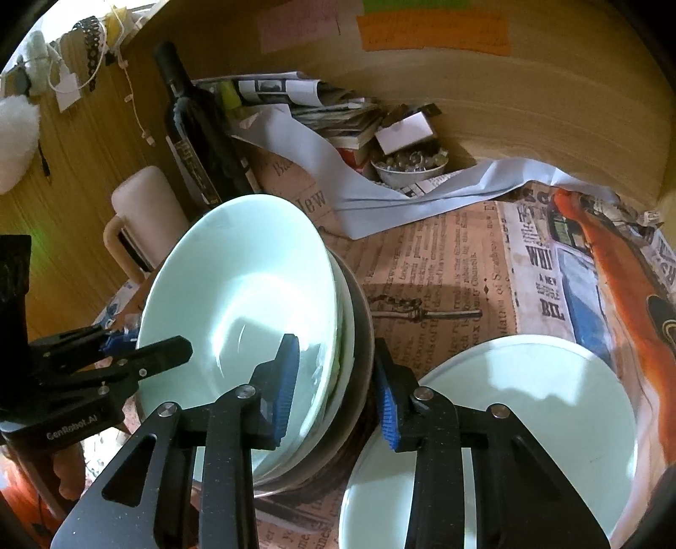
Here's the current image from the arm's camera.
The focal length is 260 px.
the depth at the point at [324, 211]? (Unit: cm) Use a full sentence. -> The point at [324, 211] lies at roughly 28.5 centimeters from the camera.
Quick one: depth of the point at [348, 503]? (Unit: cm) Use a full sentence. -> Relative to the camera, the point at [348, 503] sits at a depth of 9.1 centimeters.
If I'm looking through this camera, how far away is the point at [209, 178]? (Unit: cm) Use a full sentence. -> The point at [209, 178] lies at roughly 25.8 centimeters from the camera.
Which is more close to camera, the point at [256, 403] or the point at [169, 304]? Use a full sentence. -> Between the point at [256, 403] and the point at [169, 304], the one more in the foreground is the point at [256, 403].
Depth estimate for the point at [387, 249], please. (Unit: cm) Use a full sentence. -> The point at [387, 249] sits 25.5 centimeters from the camera.
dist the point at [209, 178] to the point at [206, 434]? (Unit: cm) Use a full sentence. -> From the point at [209, 178] to the point at [206, 434] it is 27.2 centimeters.
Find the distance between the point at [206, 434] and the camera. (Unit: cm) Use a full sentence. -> The camera's distance to the point at [206, 434] comes out to 6.3 centimeters.
